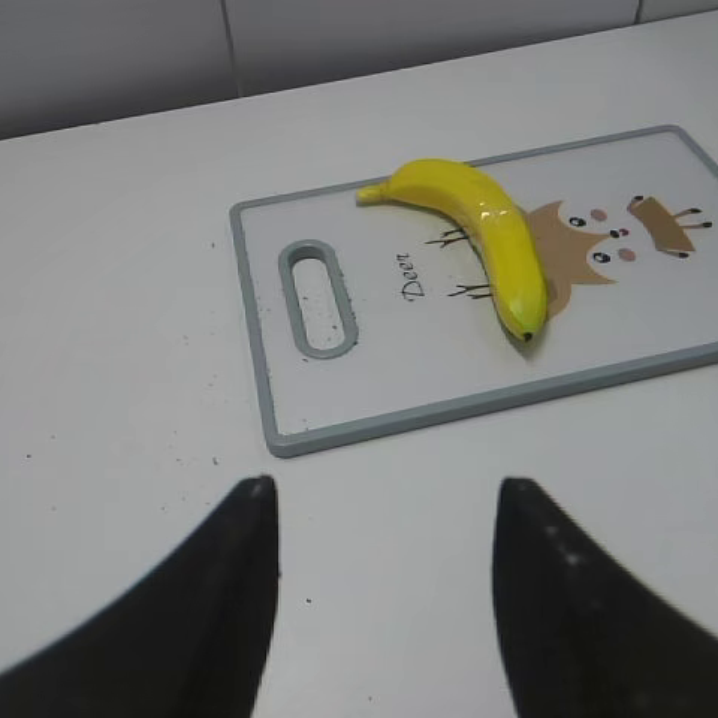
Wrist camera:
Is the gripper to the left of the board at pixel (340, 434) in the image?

no

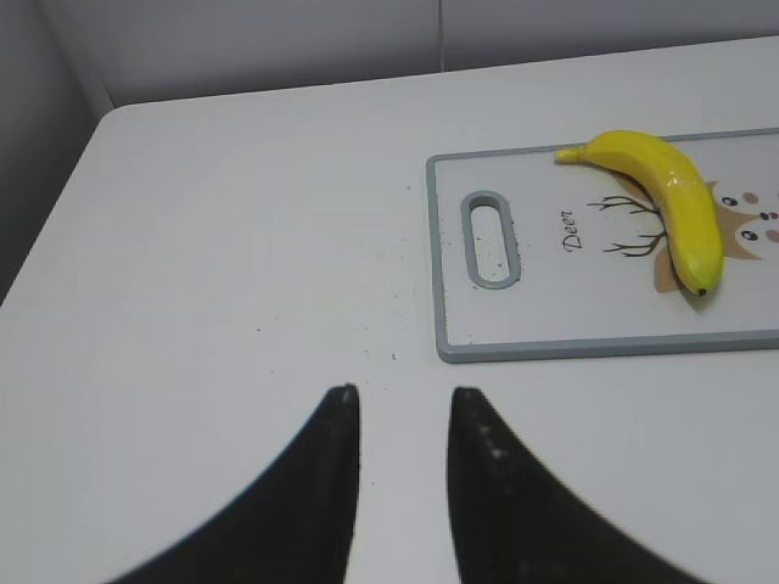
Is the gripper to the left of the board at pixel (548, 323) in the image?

yes

